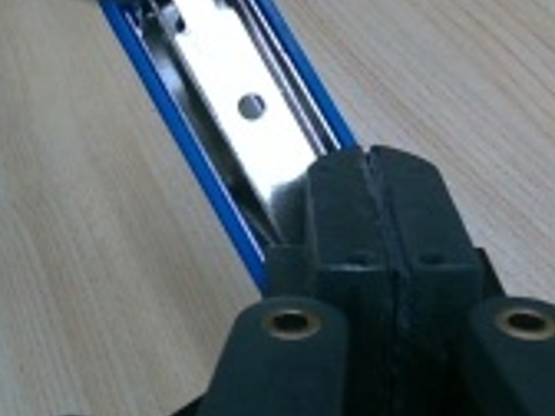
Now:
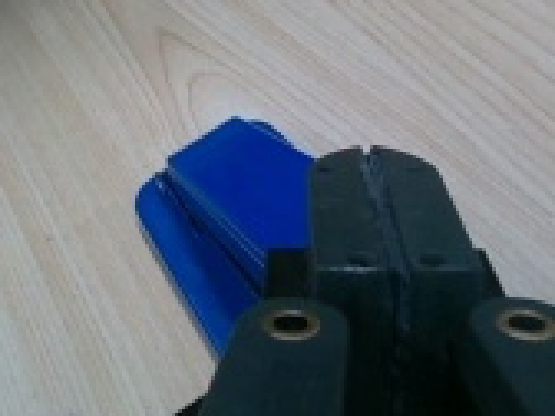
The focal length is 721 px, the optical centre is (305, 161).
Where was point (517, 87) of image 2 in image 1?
out of view
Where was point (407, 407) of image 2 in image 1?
on the gripper
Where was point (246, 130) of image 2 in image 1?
out of view
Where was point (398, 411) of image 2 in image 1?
on the gripper
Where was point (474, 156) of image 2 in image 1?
out of view
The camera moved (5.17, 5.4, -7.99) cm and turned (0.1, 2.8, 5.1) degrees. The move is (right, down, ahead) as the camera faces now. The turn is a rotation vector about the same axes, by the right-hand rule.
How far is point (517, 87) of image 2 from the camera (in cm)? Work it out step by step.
In image 1: out of view, so can't triangulate
Estimated depth ≈ 22.7 cm
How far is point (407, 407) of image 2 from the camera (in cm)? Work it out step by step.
In image 1: it moves with the camera, so can't triangulate
Estimated depth ≈ 7.8 cm
